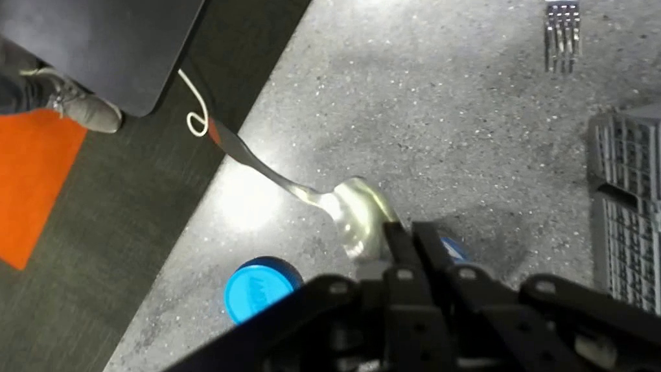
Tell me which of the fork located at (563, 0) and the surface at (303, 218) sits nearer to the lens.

fork located at (563, 0)

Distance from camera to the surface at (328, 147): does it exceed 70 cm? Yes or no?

No.

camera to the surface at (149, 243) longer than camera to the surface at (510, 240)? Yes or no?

Yes.

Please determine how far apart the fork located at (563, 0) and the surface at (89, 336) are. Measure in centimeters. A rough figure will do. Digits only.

169

